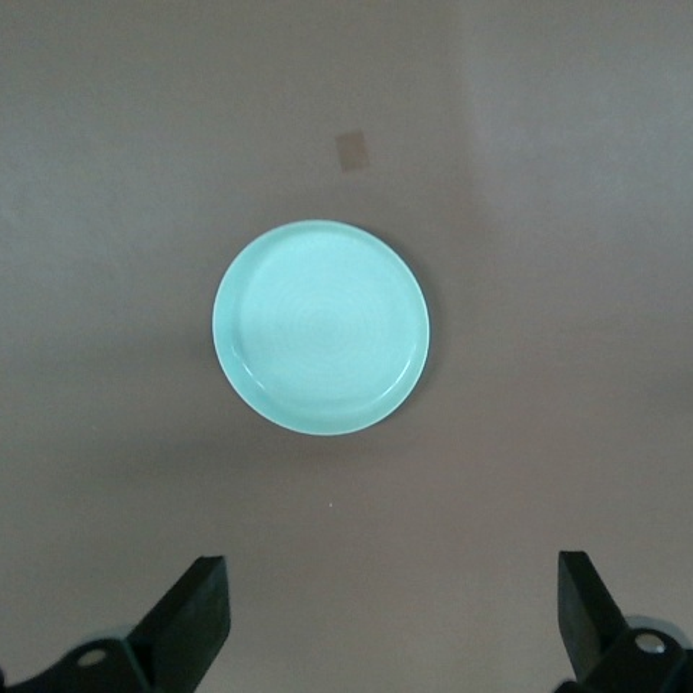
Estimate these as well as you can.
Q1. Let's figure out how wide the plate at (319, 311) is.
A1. 18.7 centimetres.

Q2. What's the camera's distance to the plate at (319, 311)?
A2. 48.7 centimetres.

